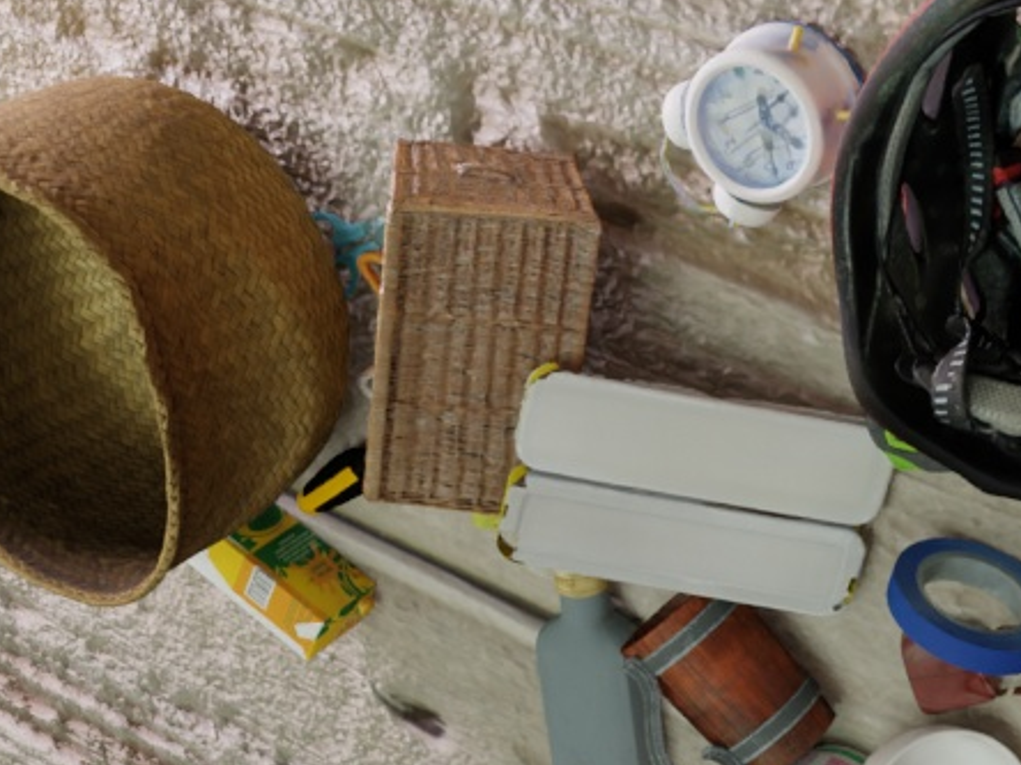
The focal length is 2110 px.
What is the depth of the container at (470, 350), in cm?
118.8
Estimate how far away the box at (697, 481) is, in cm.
116.7
